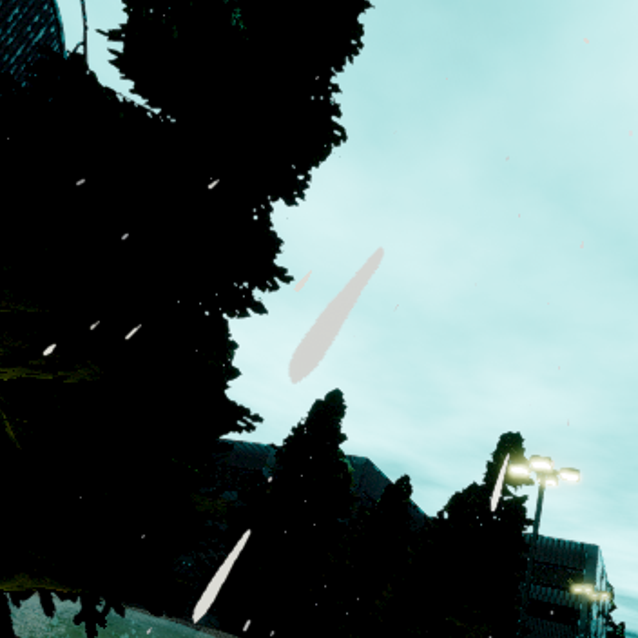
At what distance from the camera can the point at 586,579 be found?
45358mm

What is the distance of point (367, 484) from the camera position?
145ft

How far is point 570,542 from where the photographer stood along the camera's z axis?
47.7 m

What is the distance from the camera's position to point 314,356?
60 centimetres

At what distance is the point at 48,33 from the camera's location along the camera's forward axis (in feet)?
48.3

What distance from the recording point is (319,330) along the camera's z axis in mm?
621

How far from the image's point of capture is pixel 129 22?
11.7m
